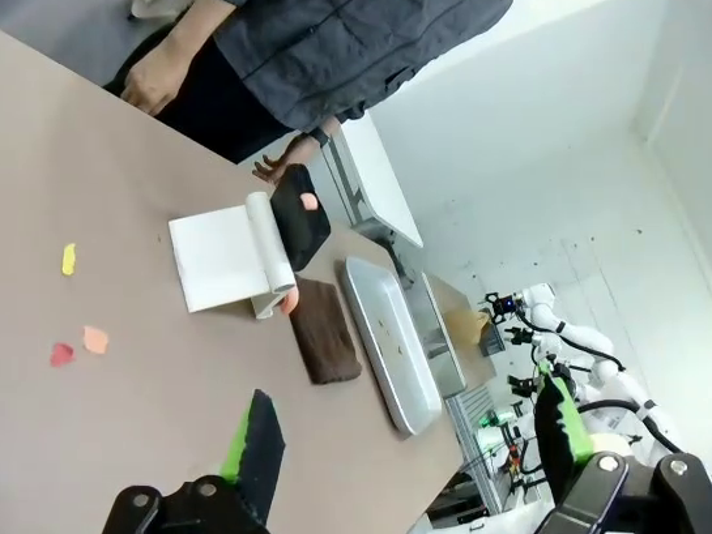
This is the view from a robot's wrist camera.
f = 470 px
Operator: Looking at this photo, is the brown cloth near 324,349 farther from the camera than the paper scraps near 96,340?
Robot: yes
